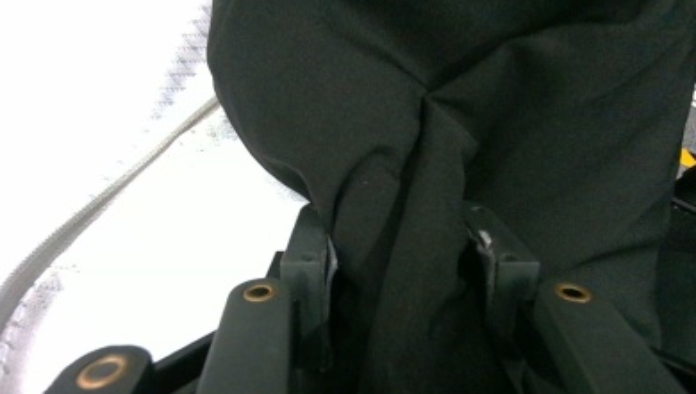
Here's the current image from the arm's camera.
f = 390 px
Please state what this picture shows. The picture shows a gripper with its two jaws on either side of a bunched piece of black fabric, with a bright white surface to the left.
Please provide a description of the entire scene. Two dark gripper fingers with brass-coloured pivots extend from the bottom of the view and hold folds of black fabric between them. To the left is a very bright, overexposed white surface crossed by a greyish strip resembling a seam or piping. A small patch of yellow is visible at the right edge.
How far into the scene is pixel (56, 262), counting from the camera? Round it. 5 inches
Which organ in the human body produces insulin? The pancreas
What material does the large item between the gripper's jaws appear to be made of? It appears to be made of woven fabric.
Which is farther from the spot the photo was taken from, pixel (359, 147) or pixel (104, 336)? Pixel (104, 336)
Quick one: depth of pixel (163, 91)? Round it. 6 inches
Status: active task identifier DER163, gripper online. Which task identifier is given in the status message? The task identifier given is DER163.
